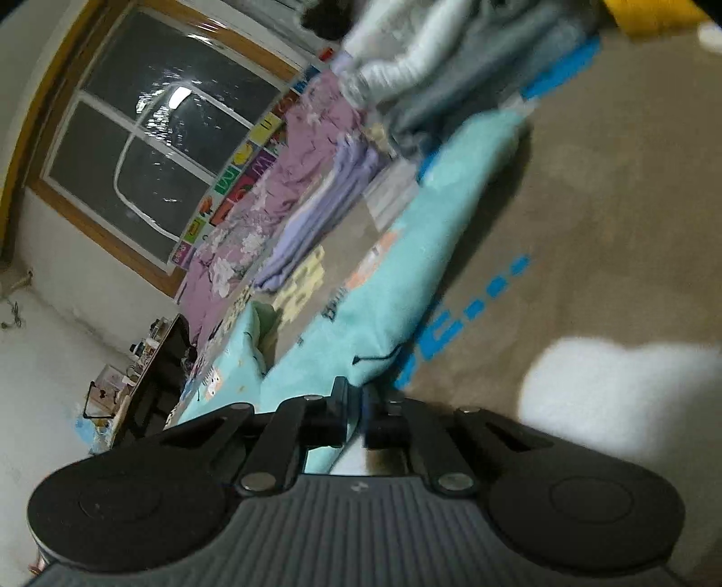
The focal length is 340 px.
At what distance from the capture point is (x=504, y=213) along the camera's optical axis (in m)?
0.133

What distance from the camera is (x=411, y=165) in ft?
0.947

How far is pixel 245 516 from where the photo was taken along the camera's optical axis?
0.157 feet

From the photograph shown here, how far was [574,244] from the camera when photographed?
0.092m

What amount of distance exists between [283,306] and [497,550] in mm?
369

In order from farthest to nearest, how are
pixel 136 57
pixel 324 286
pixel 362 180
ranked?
1. pixel 136 57
2. pixel 362 180
3. pixel 324 286

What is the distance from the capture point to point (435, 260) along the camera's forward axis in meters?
0.137

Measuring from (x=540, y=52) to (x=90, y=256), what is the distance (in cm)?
250.4

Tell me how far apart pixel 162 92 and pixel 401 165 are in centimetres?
189.2

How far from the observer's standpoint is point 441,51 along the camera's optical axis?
0.730 feet

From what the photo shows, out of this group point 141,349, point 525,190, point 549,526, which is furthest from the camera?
point 141,349

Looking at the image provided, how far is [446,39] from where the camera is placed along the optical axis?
0.215 m

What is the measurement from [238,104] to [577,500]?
194.5 cm

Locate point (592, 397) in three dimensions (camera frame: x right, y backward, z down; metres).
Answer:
(0.056, -0.064, 0.022)

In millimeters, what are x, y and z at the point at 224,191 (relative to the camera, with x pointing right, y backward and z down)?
(-727, -1674, -624)

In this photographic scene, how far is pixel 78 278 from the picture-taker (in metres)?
1.789

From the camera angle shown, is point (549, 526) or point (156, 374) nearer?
point (549, 526)

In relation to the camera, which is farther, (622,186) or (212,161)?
(212,161)

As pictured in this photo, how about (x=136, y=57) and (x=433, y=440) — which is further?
(x=136, y=57)

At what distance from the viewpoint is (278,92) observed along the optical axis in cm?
153.0

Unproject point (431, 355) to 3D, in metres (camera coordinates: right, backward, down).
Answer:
(0.028, -0.126, 0.019)

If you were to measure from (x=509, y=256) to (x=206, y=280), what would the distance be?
171.3cm

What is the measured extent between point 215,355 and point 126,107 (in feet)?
5.826
